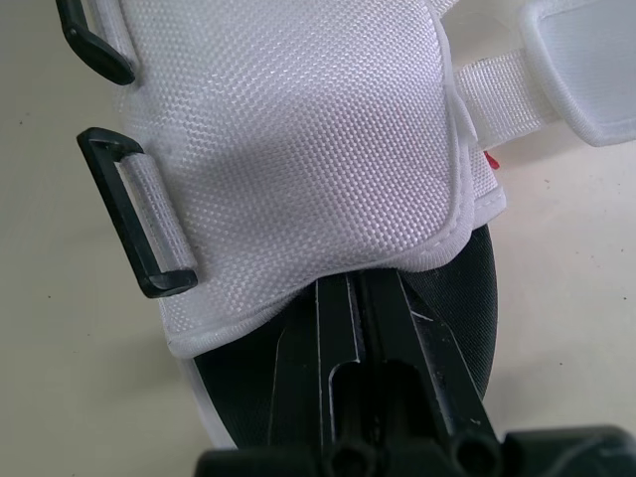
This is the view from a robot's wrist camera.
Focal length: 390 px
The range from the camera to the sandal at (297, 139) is 0.077 m.
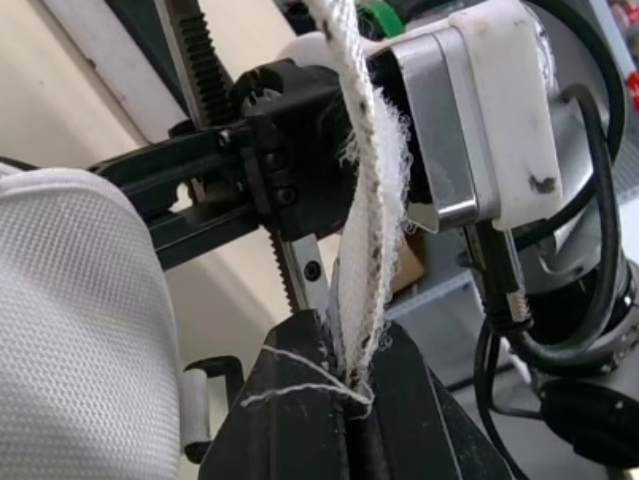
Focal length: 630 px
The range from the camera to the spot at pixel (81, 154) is 0.256 m.
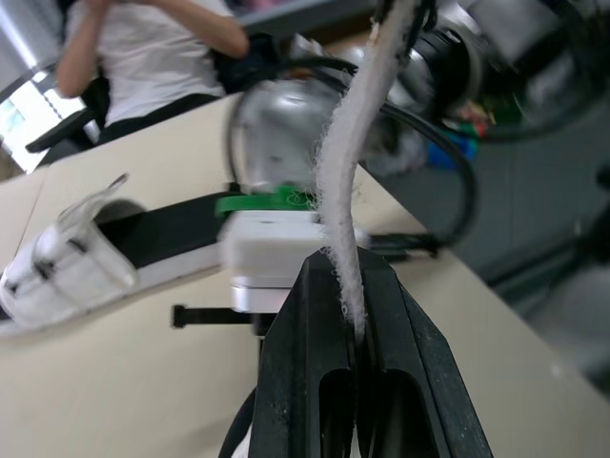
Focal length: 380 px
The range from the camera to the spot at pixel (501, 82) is 0.244 m.
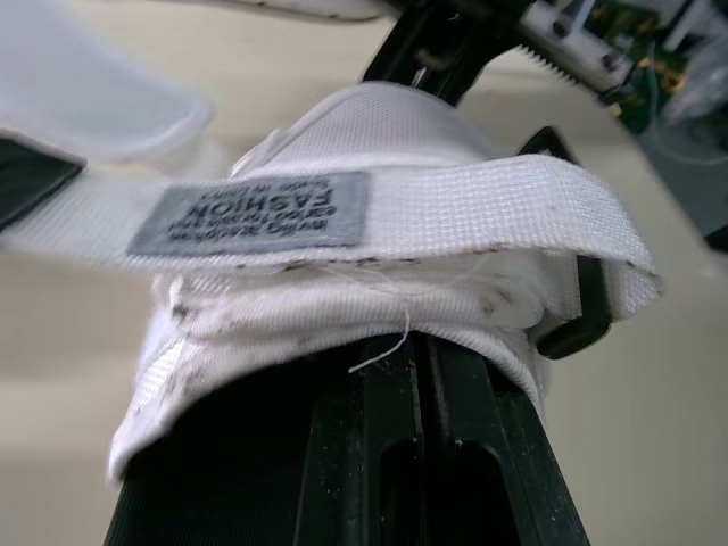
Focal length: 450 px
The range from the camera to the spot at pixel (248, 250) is 0.063 m.
